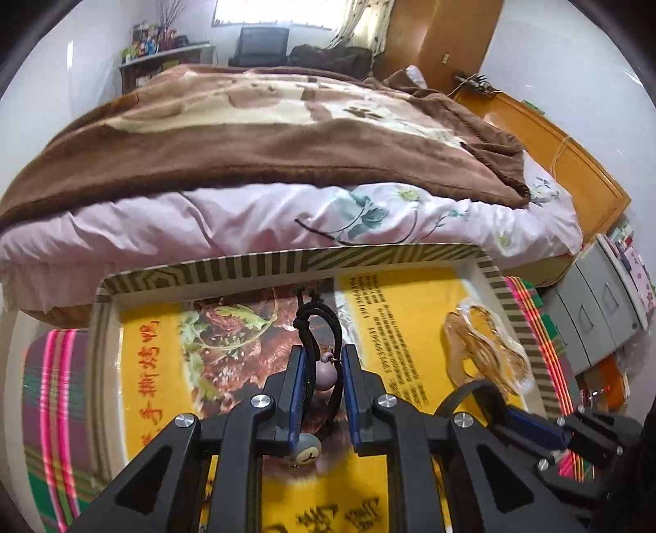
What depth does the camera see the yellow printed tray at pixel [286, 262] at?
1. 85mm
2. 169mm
2. 169mm
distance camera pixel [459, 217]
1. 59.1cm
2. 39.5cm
2. 39.5cm
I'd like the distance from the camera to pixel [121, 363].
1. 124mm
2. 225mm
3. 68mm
1. 124mm
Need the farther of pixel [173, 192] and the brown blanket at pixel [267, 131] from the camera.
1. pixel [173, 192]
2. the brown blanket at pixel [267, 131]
2. the brown blanket at pixel [267, 131]
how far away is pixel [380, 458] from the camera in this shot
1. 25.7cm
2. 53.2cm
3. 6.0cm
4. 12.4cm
4. 12.4cm
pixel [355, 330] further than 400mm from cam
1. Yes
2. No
2. No
